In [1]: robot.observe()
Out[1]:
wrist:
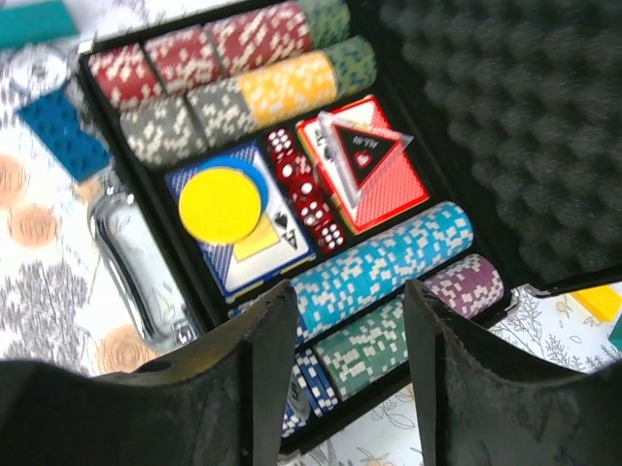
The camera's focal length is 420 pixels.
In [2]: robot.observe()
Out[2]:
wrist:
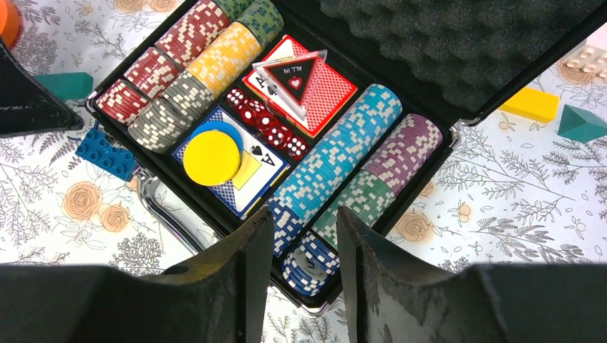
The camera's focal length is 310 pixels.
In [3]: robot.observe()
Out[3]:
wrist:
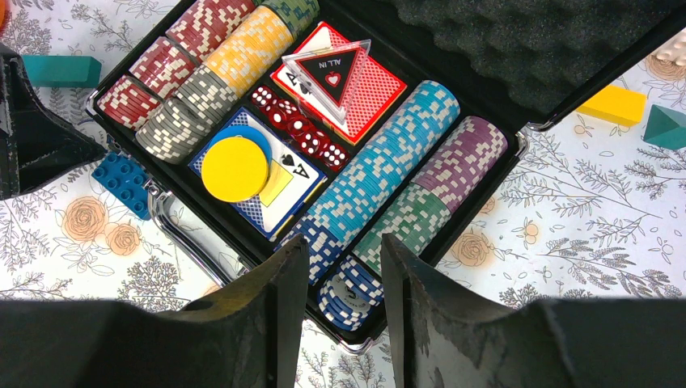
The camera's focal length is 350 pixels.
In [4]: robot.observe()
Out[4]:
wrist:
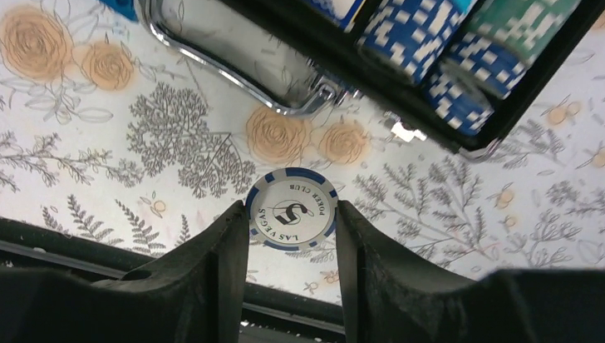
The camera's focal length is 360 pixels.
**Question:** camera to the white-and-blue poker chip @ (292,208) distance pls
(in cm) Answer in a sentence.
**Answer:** Measured from the camera, the white-and-blue poker chip @ (292,208) is 14.9 cm away.

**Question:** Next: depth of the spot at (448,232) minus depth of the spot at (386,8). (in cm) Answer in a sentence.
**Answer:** Depth-wise, the spot at (448,232) exceeds the spot at (386,8) by 8.4 cm.

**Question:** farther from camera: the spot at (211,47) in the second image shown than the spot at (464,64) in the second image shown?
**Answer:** Yes

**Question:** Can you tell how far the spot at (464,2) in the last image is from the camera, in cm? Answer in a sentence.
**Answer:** Relative to the camera, the spot at (464,2) in the last image sits at a depth of 16.5 cm.

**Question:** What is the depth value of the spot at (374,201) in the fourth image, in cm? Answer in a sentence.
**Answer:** The spot at (374,201) in the fourth image appears at a camera distance of 24.2 cm.

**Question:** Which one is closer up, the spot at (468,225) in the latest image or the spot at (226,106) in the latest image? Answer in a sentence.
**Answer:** Comparing the spot at (468,225) in the latest image and the spot at (226,106) in the latest image, the smaller distance from the camera belongs to the spot at (226,106) in the latest image.

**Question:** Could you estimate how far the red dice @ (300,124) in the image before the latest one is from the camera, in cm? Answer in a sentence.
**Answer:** Relative to the camera, the red dice @ (300,124) in the image before the latest one sits at a depth of 27.6 cm.

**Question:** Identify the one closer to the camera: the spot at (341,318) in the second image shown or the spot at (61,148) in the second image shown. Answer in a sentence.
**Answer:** Checking the spot at (341,318) in the second image shown against the spot at (61,148) in the second image shown, the one with less depth is the spot at (341,318) in the second image shown.

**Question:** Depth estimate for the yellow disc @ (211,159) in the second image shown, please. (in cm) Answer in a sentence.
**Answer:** The yellow disc @ (211,159) in the second image shown has a depth from the camera of 27.2 cm.

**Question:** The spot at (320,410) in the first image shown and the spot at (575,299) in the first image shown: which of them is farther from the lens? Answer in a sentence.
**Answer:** Of the spot at (320,410) in the first image shown and the spot at (575,299) in the first image shown, the camera is farther from the spot at (575,299) in the first image shown.

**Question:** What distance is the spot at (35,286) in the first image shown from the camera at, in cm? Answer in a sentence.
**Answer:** Along the camera's viewing axis, the spot at (35,286) in the first image shown is 28.3 cm out.

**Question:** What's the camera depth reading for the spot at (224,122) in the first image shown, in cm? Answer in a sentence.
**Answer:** The spot at (224,122) in the first image shown sits 28.4 cm from the camera.

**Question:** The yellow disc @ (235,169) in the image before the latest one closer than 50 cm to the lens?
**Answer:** Yes

